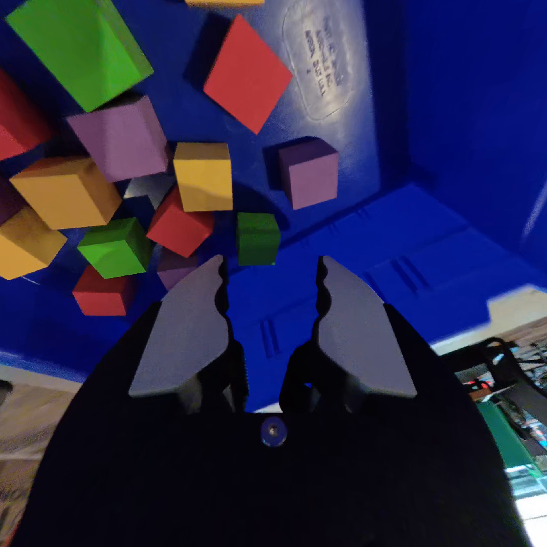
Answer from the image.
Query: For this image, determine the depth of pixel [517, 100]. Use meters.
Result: 0.080 meters
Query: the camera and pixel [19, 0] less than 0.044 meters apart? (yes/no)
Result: No
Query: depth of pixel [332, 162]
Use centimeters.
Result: 11.5 centimeters
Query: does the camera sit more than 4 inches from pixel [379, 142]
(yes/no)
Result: Yes
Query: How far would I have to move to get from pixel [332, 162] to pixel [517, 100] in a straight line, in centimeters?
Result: 6.6 centimeters
